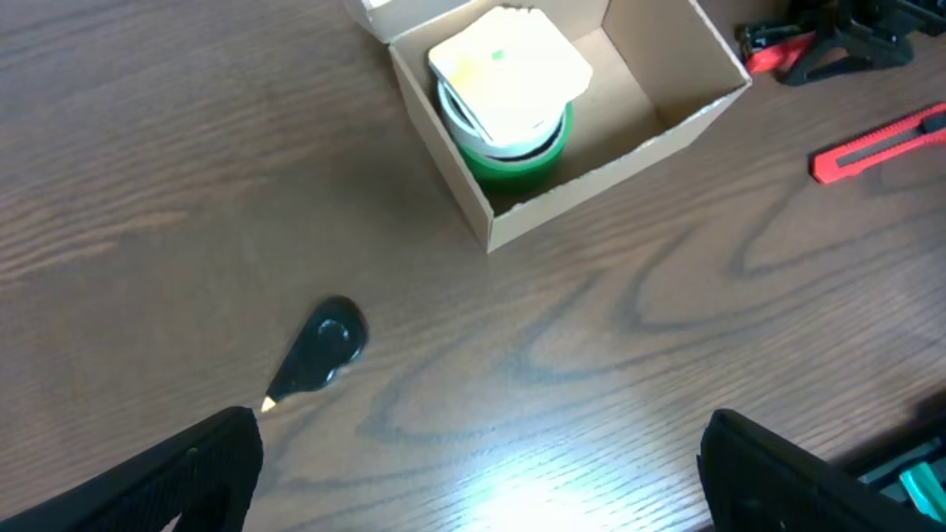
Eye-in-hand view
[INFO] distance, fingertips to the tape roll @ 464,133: 24.9 centimeters
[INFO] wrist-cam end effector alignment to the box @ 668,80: Right by 14.9 centimeters / up by 3.9 centimeters
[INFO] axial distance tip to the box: 32.4 centimeters
